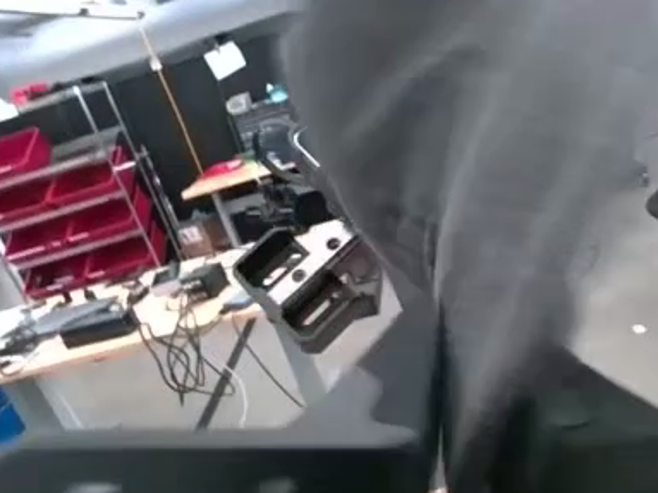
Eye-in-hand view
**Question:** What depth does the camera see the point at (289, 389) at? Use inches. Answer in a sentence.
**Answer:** In camera coordinates, the point at (289, 389) has a depth of 114.3 in.

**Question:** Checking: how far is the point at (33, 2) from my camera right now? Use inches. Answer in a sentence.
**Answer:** Measured from the camera, the point at (33, 2) is 177.3 in away.

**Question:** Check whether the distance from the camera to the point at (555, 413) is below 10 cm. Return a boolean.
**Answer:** True

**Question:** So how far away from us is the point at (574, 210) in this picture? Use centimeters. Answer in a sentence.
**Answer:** The depth of the point at (574, 210) is 7.4 cm.

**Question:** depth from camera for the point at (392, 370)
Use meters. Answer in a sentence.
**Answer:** In this image, the depth of the point at (392, 370) is roughly 0.073 m.

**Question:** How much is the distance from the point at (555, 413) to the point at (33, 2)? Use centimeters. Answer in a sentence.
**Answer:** The point at (33, 2) lies at a distance from the point at (555, 413) of about 534.1 cm.

